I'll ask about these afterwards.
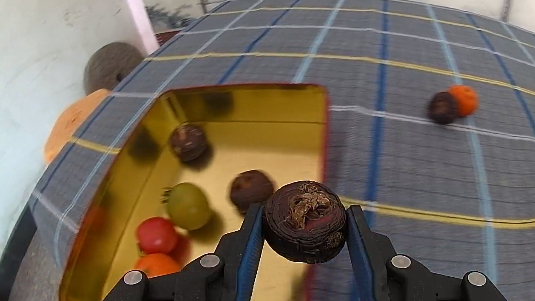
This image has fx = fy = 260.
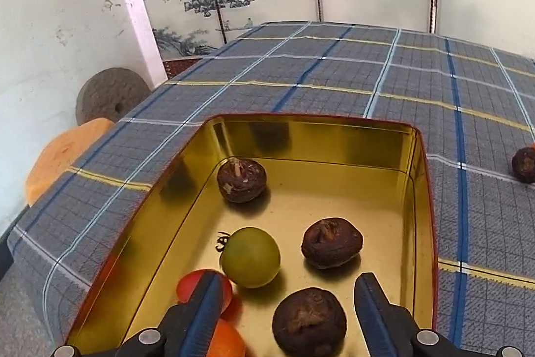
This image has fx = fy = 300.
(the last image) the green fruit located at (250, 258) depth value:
16.8 centimetres.
